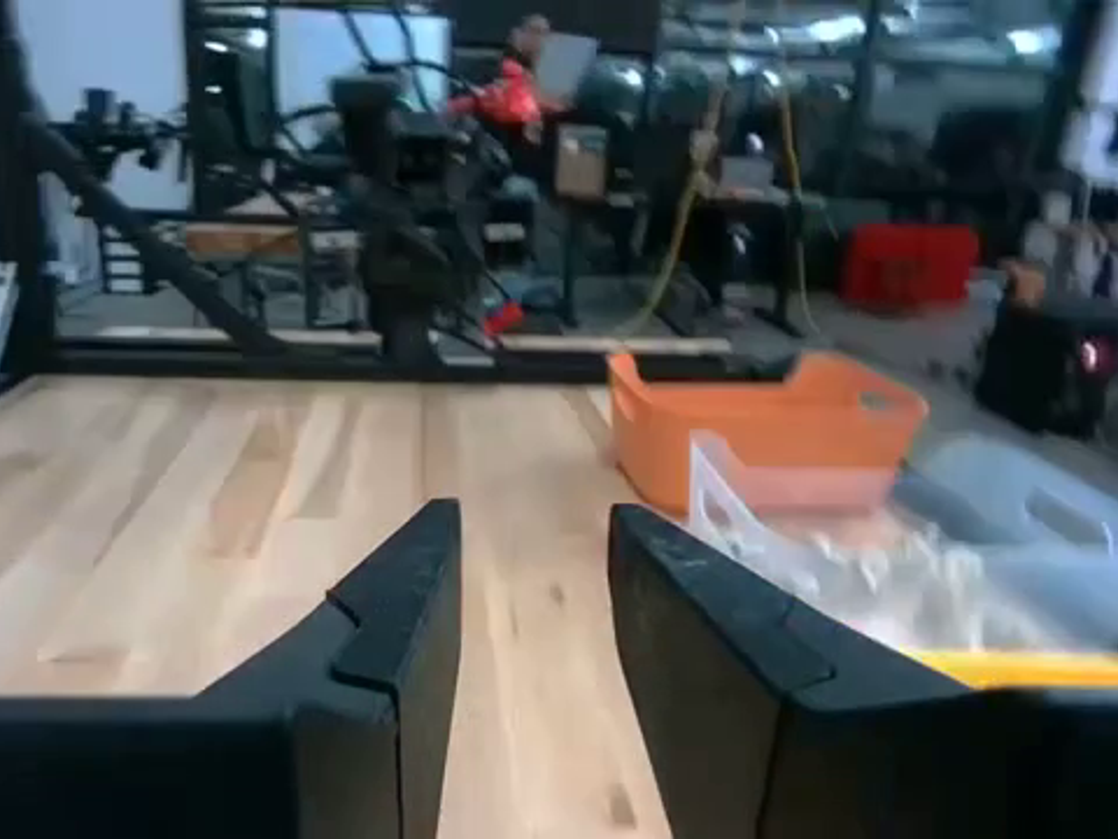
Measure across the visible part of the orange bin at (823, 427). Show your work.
True size ≈ 19.6 cm
Opposite edges: (614, 435), (914, 431)
Size in pixels = √((914 - 614)² + (435 - 431)²) = 300 px
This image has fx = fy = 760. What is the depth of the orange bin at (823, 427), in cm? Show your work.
Distance = focal length × true size / size in pixels = 760 × 19.6 / 300 = 49.7 cm
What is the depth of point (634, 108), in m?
4.144
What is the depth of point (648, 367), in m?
0.798
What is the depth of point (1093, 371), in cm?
299.5
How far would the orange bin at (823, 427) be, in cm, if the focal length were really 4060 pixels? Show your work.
Distance = focal length × true size / size in pixels = 4060 × 19.6 / 300 = 265.3 cm
